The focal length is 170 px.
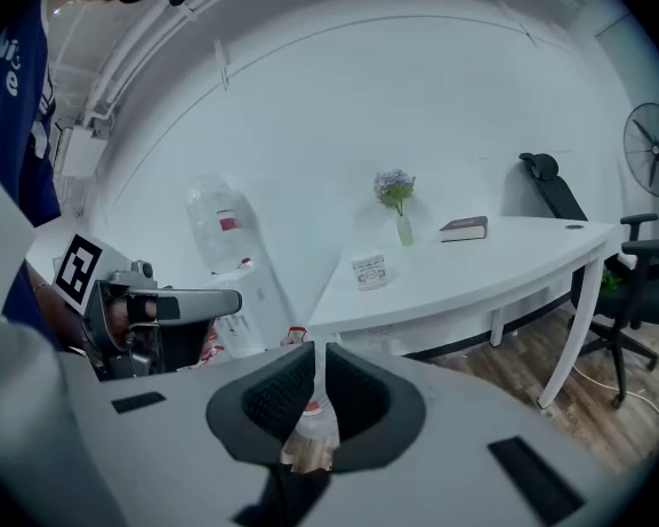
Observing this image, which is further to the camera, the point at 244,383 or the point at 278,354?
the point at 278,354

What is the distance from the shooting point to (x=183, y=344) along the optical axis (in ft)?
0.416

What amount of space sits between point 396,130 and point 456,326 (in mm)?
887

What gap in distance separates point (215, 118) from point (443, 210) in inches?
59.89

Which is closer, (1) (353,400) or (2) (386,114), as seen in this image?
(1) (353,400)

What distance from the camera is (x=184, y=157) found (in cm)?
90.1

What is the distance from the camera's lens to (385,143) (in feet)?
2.389

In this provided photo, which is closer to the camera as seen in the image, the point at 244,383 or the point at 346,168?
the point at 244,383

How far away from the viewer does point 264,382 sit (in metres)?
0.062

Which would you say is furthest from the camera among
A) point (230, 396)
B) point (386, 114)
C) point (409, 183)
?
point (386, 114)

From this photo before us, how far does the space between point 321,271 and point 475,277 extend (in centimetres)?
74.2

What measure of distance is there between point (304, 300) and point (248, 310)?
1.138 ft

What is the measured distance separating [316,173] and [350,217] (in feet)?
0.946

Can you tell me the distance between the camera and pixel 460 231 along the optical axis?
0.539 meters

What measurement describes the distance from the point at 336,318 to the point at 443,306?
7.50 inches

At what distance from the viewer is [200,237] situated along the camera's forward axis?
0.732m

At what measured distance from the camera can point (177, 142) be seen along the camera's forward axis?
881mm

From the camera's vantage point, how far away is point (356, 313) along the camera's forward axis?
311 millimetres

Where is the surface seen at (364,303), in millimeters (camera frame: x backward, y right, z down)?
(-343, 72, 81)

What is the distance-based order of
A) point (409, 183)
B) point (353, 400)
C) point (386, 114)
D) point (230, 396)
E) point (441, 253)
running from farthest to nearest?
point (386, 114), point (409, 183), point (441, 253), point (353, 400), point (230, 396)

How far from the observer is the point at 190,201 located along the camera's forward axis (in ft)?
2.277

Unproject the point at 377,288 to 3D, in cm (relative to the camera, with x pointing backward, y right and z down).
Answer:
(-39.1, 11.1, 5.8)

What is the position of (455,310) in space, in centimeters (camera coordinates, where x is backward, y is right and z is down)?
(-26.4, 22.0, 8.3)
